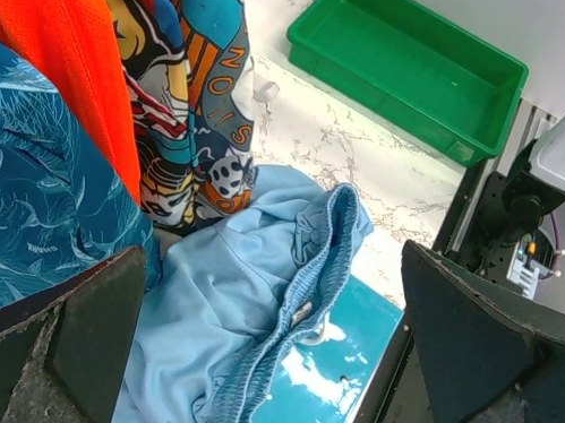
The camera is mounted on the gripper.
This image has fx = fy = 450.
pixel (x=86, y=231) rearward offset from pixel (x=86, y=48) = 0.07 metres
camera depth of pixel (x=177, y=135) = 0.32 metres
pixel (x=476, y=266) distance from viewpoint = 0.62 metres
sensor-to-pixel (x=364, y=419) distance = 0.51 metres
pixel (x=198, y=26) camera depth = 0.28 metres
